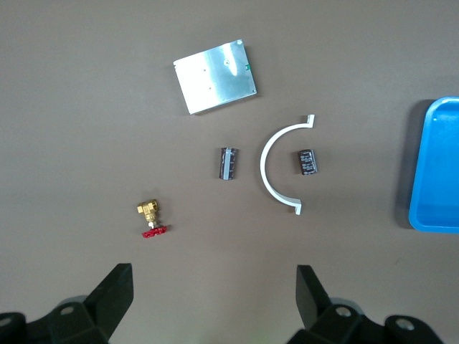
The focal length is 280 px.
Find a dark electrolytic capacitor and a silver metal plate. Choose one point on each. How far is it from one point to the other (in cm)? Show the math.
Dark electrolytic capacitor: at (228, 153), depth ~ 54.2 cm
Silver metal plate: at (216, 78), depth ~ 50.5 cm
Difference across the image ~ 13.6 cm
Depth difference = 54.2 - 50.5 = 3.7 cm
Total distance = sqrt(difference across the image**2 + depth difference**2) = sqrt(13.6**2 + 3.7**2) = 14.1 cm
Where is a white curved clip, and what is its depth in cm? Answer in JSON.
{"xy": [289, 201], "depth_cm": 56.1}
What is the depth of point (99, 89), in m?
0.554
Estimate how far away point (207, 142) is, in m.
0.567
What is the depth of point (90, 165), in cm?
58.4
